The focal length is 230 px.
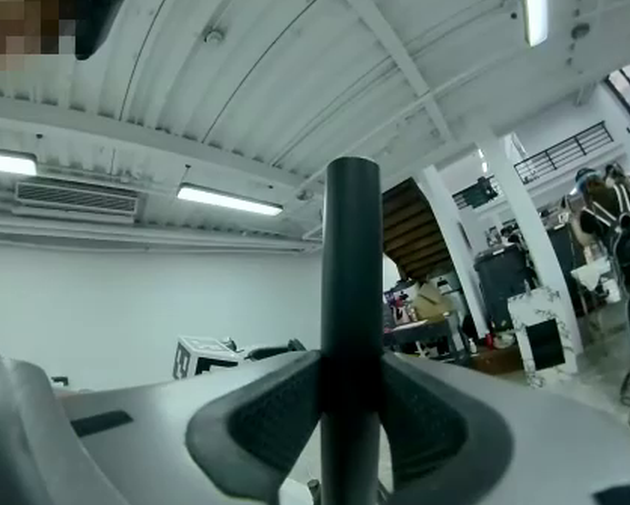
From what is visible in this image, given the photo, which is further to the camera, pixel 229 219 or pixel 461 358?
pixel 229 219

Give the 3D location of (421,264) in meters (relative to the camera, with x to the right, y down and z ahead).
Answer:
(2.151, 0.259, 4.287)

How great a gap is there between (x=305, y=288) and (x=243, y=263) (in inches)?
51.07

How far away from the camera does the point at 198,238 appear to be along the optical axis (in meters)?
2.785

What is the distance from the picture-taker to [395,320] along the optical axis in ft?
9.174

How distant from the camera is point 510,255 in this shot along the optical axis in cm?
194.0

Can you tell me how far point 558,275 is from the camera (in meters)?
1.405

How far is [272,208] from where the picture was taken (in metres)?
2.599

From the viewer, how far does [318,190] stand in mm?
2868

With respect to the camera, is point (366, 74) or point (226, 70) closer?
point (226, 70)

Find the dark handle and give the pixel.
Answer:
(353,314)

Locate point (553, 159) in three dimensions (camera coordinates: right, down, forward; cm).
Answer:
(748.5, -300.2, 450.8)

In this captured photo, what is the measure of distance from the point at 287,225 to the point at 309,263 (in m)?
1.072

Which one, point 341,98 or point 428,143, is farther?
point 428,143

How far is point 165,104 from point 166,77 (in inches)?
9.34

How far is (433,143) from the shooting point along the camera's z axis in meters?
2.313

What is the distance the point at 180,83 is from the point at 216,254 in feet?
8.042

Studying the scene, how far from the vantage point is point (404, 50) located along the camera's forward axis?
1147 millimetres
